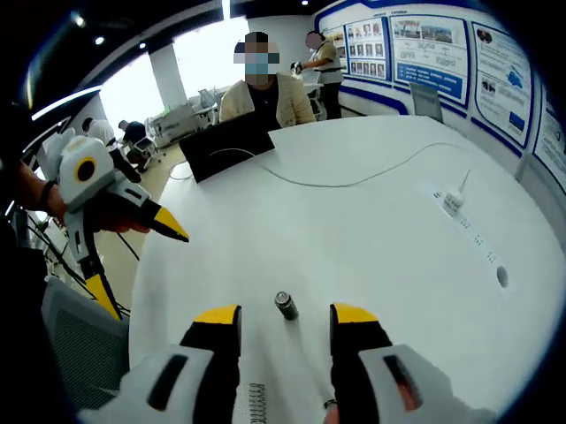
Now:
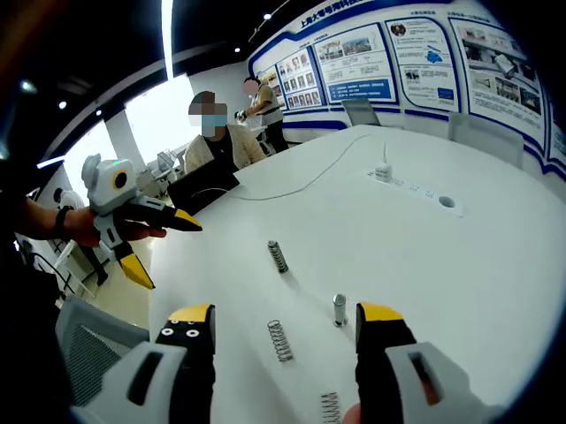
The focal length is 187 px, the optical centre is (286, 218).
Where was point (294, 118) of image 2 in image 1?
[353, 84]
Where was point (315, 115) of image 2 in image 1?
[376, 87]
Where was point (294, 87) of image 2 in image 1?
[361, 53]
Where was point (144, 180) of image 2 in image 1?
[182, 114]
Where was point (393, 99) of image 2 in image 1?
[462, 101]
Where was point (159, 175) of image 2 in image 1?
[199, 110]
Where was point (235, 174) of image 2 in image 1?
[271, 134]
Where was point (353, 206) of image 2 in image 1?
[407, 242]
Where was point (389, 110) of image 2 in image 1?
[455, 111]
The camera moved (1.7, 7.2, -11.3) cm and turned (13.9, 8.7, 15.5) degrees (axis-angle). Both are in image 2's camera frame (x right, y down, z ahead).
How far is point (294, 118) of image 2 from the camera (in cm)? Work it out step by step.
Match in image 1: (353, 84)
Lens distortion: too large to triangulate
Estimated depth ≈ 333.9 cm
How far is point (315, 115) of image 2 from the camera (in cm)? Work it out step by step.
Match in image 1: (376, 87)
Lens distortion: too large to triangulate
Estimated depth ≈ 279.5 cm
